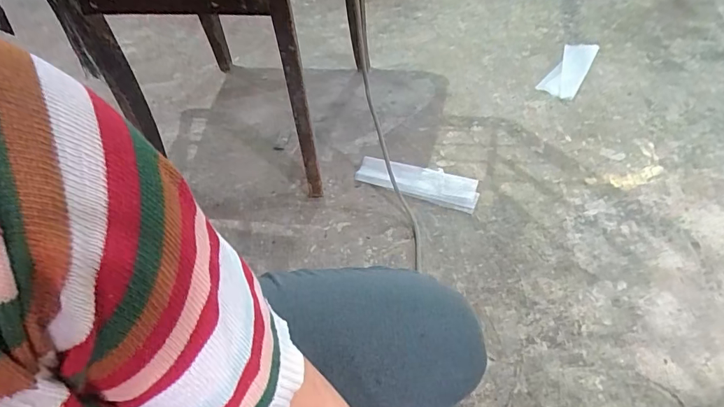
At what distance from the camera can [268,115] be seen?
1.023m

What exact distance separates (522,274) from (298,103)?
0.467 meters

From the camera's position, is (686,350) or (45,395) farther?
(686,350)

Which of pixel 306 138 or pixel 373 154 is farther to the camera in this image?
pixel 373 154

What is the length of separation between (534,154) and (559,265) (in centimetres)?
27.1

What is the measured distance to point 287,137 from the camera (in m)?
0.981

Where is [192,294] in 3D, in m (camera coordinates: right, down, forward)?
(-0.071, 0.038, 0.191)

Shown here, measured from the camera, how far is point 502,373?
25.83 inches

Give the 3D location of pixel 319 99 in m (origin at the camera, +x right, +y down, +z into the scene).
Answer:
(-0.103, -0.250, 1.096)

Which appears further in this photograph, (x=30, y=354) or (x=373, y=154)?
(x=373, y=154)

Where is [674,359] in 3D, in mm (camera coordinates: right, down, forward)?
(452, 226, 650)

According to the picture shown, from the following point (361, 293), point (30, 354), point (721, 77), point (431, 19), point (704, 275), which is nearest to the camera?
point (30, 354)

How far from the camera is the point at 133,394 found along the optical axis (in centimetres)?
18.8

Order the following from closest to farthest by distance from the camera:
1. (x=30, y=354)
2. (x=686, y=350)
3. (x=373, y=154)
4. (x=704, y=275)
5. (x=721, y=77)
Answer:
1. (x=30, y=354)
2. (x=686, y=350)
3. (x=704, y=275)
4. (x=373, y=154)
5. (x=721, y=77)

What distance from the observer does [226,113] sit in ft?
3.352

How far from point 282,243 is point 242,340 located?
609mm

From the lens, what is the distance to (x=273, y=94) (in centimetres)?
108.0

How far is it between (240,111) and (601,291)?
2.639 ft

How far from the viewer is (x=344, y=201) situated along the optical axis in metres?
0.877

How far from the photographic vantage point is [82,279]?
14.5cm

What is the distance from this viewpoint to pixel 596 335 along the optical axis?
0.683 meters

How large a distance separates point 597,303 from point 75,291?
0.750 m

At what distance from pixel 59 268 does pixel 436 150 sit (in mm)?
878
